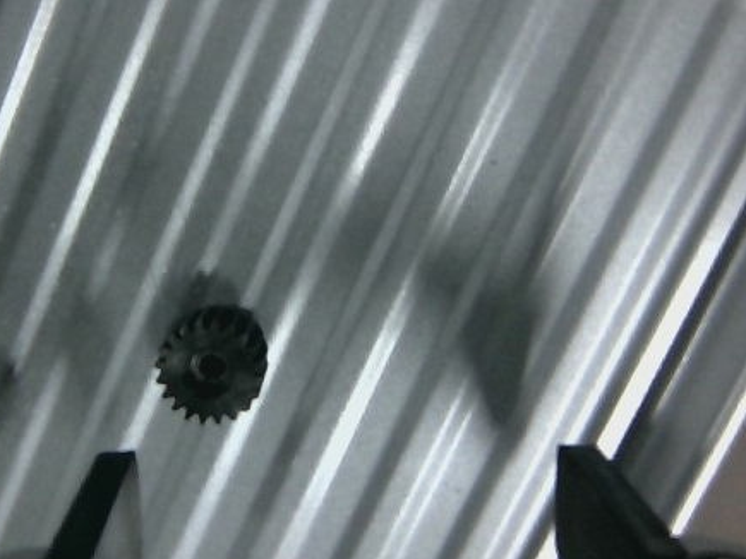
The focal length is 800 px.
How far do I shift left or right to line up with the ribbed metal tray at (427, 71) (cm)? Just about 1.7 cm right.
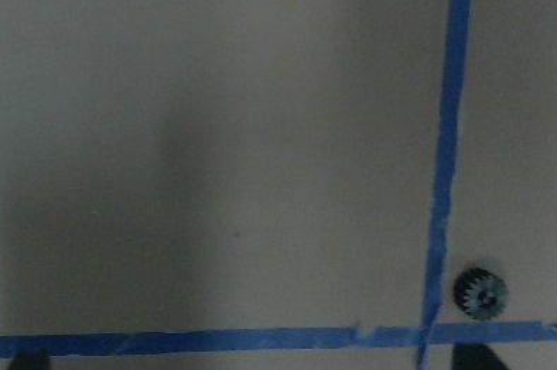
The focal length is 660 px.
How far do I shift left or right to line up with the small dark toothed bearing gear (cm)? Just about 11.7 cm right.
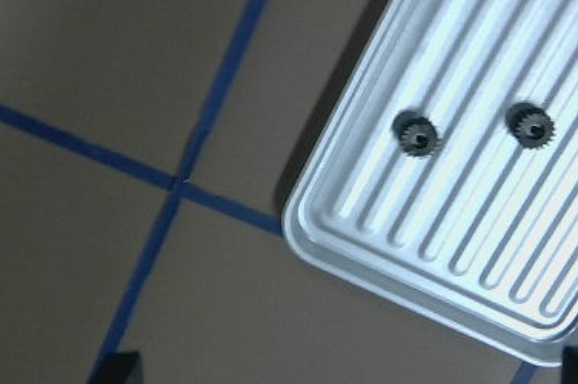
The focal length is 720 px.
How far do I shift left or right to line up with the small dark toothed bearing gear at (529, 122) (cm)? Just about 11.4 cm right.
